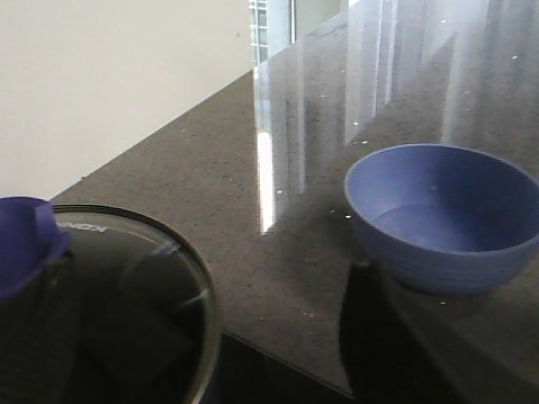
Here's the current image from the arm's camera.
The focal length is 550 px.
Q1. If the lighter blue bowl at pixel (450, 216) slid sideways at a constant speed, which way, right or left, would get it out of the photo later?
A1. left

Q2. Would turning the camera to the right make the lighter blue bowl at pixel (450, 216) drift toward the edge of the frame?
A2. no

